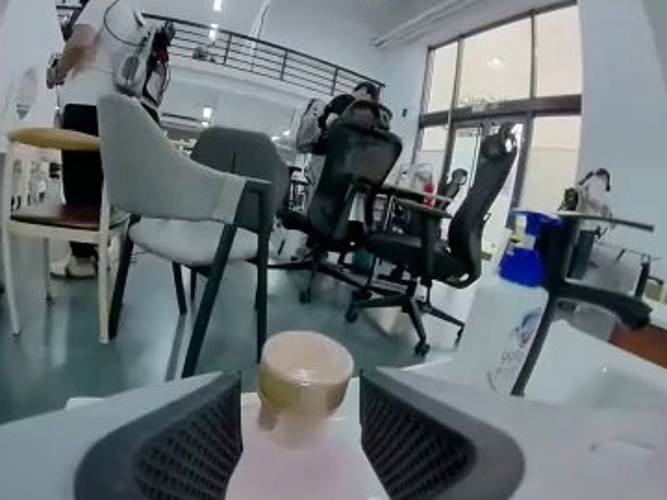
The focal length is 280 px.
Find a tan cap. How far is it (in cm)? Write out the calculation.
Pixel: (308, 375)
Edges: (260, 368), (348, 385)
Span in the image = √((348 − 260)² + (385 − 368)²) = 90 px
Physical span ≈ 2.9 cm
Distance = focal length × physical span ÷ span in the image = 280 × 2.9 ÷ 90 = 9.0 cm
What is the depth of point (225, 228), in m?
0.658
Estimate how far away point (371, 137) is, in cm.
143.0
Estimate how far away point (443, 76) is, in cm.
518.7
